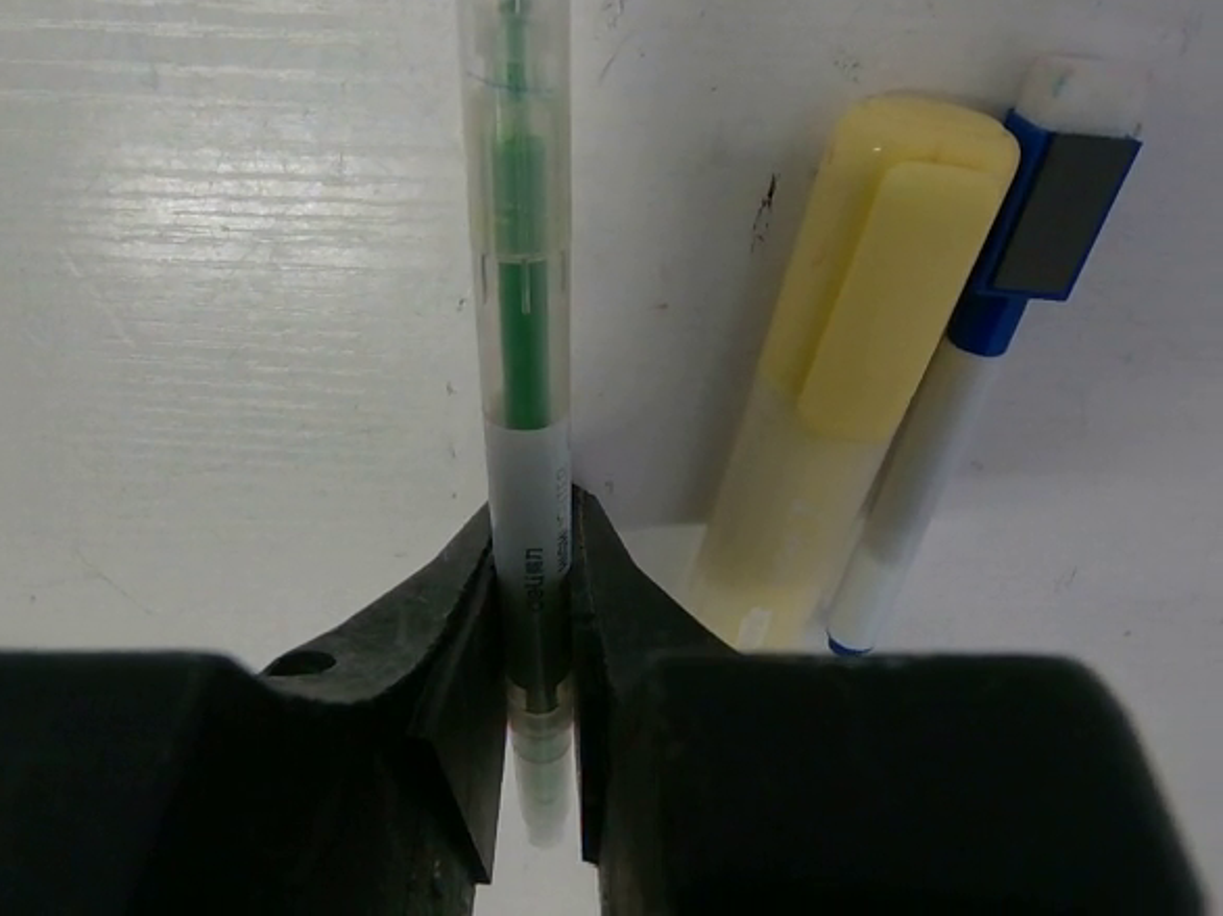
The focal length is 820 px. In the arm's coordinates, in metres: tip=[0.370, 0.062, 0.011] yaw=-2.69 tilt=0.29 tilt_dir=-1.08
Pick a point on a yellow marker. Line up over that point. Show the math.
Yellow marker: pixel (919, 170)
Where the gripper would land: (542, 513)
Error right in the image ≈ 0.049 m
Error up in the image ≈ 0.067 m
Image right, in the arm's axes = (cos(yaw), sin(yaw)) = (cos(-2.69), sin(-2.69)) = (-0.900, -0.436)
Image up, in the arm's axes = (-sin(yaw), cos(yaw)) = (0.436, -0.900)
Move = error right × image right + error up × image up = 0.049 × (-0.900, -0.436) + 0.067 × (0.436, -0.900) = (-0.015, -0.082) m
Goal = tip + move = (0.370, 0.062) + (-0.015, -0.082) = (0.355, -0.020) m
Distance to move = √((-0.015)² + (-0.082)²) = 0.083 m
Lined up to begin with (within 0.02 m)? 0.083 ≥ 0.02, so no
